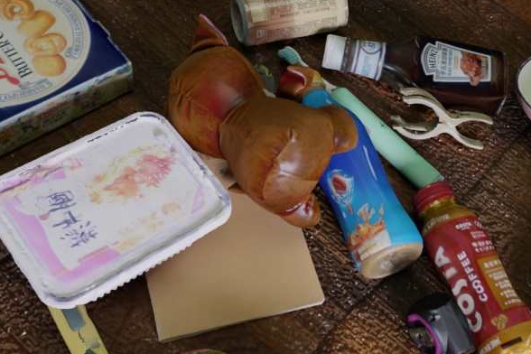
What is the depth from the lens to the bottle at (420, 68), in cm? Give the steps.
Edge pixels: (324, 49), (508, 85)
True size parallel to the image plane: about 19.9 cm
Size in the image = sqrt((508 - 324)^2 + (85 - 49)^2) = 187 px
Focal length: about 830 px
Distance from the camera = focal length * true size / size in the image = 830 * 19.9 / 187 = 88.3 cm
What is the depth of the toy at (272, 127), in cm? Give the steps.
Edge pixels: (199, 15), (314, 225)
True size parallel to the image plane: about 21.7 cm
Size in the image = sqrt((314 - 199)^2 + (225 - 15)^2) = 239 px
Distance from the camera = focal length * true size / size in the image = 830 * 21.7 / 239 = 75.4 cm
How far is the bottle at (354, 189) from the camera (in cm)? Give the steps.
Edge pixels: (311, 79), (404, 267)
True size parallel to the image plane: about 19.9 cm
Size in the image = sqrt((404 - 311)^2 + (267 - 79)^2) = 210 px
Distance from the camera = focal length * true size / size in the image = 830 * 19.9 / 210 = 78.7 cm
